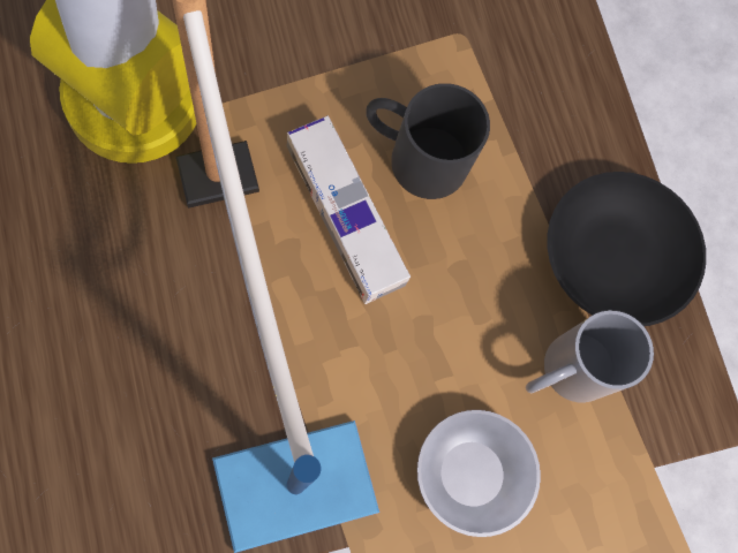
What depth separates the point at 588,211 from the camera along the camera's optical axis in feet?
2.924

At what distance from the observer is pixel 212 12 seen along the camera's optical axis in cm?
91.6

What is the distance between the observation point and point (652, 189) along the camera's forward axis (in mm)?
885

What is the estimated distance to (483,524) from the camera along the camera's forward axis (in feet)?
2.604

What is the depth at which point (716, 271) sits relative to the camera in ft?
5.572

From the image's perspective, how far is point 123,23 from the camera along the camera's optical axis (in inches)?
27.09

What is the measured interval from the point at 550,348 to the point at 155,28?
451 millimetres

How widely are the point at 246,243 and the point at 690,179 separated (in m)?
1.348

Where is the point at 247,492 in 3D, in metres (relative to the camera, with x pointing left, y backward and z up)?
(0.106, -0.784, -0.188)

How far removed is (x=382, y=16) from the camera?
0.934 m

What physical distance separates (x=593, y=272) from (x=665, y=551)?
26.1 cm

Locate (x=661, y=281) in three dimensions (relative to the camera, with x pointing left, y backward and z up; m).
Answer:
(-0.280, -0.881, -0.005)

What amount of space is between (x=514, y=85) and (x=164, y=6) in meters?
0.365

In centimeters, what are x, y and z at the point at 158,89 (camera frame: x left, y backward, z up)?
(18.1, -77.2, 16.1)

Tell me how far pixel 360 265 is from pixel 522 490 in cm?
24.5

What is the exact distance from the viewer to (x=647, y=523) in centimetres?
82.8

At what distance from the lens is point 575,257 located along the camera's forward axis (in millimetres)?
882

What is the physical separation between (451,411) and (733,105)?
1234 millimetres
